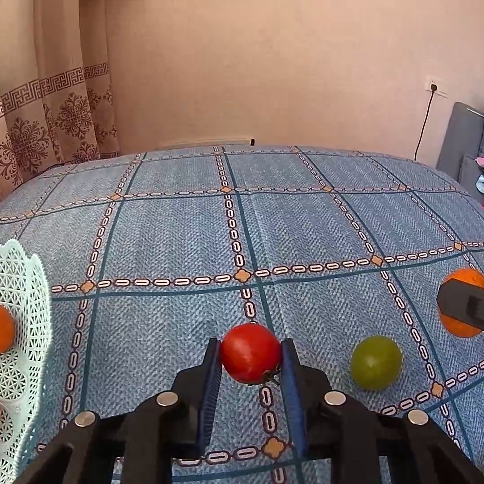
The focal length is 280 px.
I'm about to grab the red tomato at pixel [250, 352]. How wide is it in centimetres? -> ~3 cm
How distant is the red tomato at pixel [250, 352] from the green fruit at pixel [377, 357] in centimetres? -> ~8 cm
